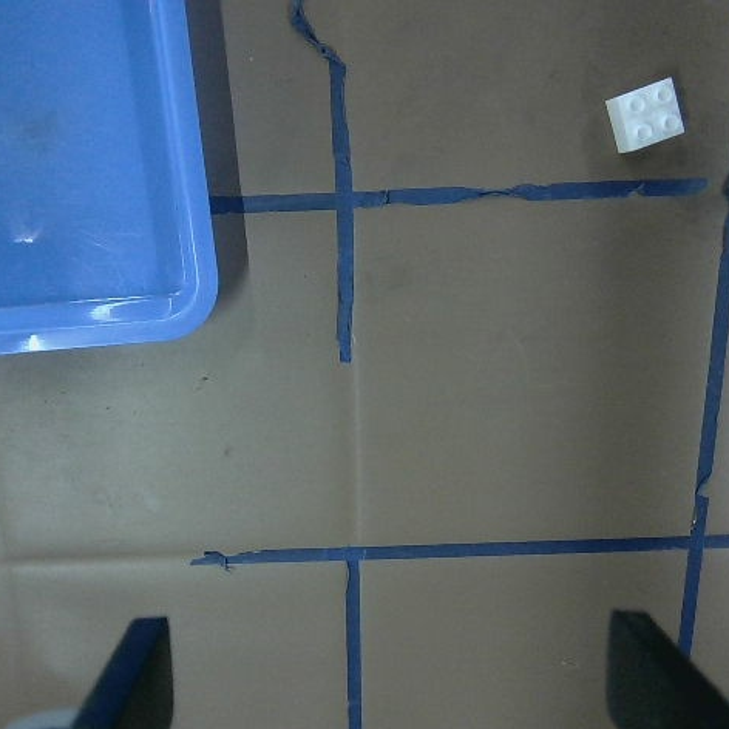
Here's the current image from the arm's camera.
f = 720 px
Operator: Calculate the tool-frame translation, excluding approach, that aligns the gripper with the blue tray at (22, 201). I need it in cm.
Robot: left 20.1 cm and up 12.9 cm
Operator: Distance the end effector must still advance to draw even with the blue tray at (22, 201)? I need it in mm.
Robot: ~292 mm
